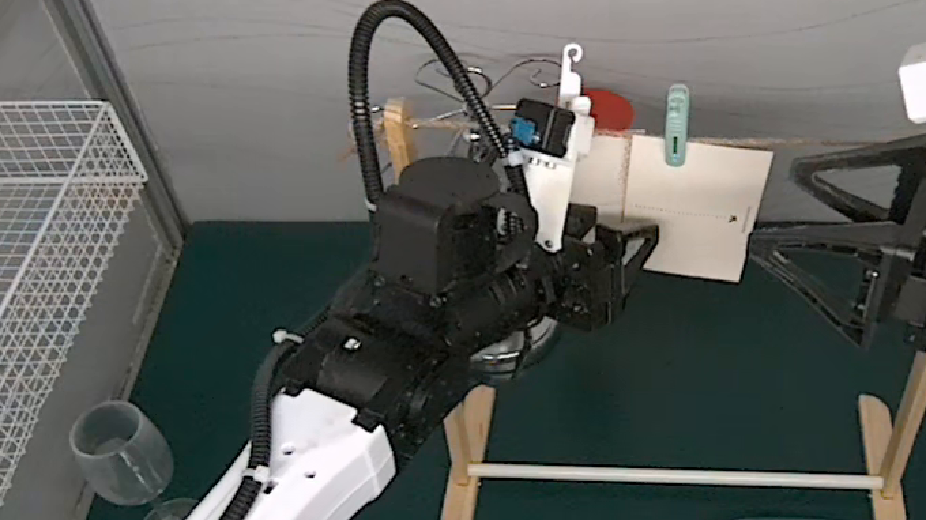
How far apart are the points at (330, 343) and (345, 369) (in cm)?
1.8
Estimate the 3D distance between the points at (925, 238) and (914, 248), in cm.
1.5
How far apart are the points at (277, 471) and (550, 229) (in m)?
0.238
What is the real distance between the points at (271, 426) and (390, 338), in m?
0.084
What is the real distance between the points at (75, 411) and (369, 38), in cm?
50.4
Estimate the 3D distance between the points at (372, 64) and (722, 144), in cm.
26.8
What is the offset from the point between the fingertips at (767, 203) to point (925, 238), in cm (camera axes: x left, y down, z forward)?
-6.4, 2.5, -7.3
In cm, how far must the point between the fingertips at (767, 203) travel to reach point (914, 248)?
10.5
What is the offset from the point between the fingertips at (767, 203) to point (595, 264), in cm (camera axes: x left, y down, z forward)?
9.6, 2.8, 9.1
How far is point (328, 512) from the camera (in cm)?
50.6
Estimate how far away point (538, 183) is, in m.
0.648
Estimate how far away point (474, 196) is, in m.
0.555
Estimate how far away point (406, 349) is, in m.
0.552
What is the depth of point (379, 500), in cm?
54.1
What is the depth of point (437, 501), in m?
0.982
